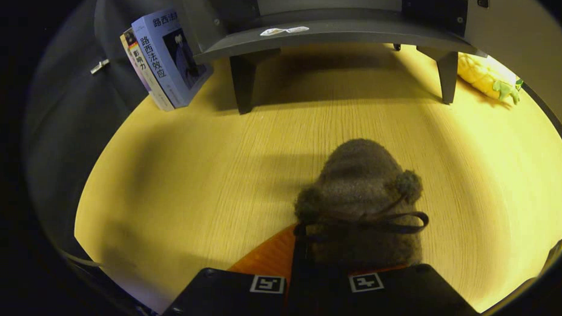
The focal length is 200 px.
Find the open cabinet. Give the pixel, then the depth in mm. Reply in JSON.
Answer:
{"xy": [327, 35], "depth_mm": 172}

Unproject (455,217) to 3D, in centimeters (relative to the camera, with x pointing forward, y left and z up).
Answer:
(13.7, -17.3, -7.7)

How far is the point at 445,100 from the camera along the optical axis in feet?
0.729

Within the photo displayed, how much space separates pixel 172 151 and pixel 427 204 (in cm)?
36.7

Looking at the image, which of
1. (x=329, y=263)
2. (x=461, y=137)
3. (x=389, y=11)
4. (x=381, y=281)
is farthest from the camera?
(x=389, y=11)

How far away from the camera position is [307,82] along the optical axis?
1.081ft

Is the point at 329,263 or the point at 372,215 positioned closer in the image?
the point at 329,263

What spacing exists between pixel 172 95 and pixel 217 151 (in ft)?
0.719

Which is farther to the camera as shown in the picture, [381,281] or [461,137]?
[461,137]

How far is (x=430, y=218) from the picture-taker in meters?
0.147

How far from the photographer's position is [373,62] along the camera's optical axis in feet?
1.106

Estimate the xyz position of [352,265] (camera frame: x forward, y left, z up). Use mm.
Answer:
(82, -33, -63)

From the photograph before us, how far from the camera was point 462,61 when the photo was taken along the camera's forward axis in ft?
0.689

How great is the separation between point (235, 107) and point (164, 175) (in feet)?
0.586

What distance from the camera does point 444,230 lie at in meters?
0.134

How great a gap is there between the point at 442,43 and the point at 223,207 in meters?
0.343

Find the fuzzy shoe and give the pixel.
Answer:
[360,192]

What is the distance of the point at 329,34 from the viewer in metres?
0.170

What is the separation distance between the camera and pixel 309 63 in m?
0.374
